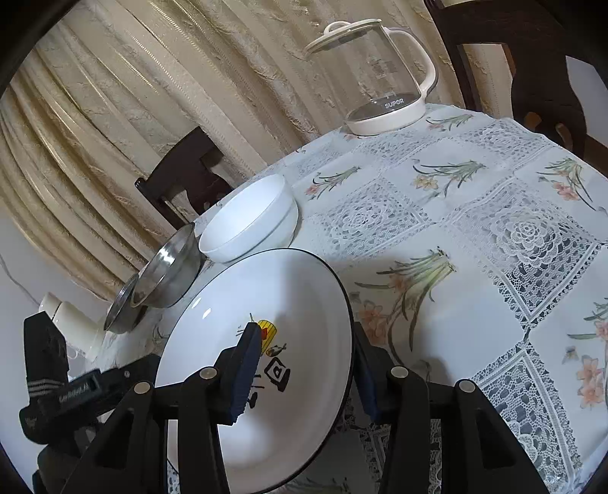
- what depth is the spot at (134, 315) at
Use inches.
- 13.3 in.
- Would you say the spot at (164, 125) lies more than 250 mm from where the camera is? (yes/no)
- Yes.
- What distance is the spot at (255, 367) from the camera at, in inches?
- 3.9 in.
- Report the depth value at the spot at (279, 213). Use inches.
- 7.7 in.
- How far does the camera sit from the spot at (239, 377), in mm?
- 80 mm.
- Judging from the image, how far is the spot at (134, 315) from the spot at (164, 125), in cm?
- 59.8 cm.
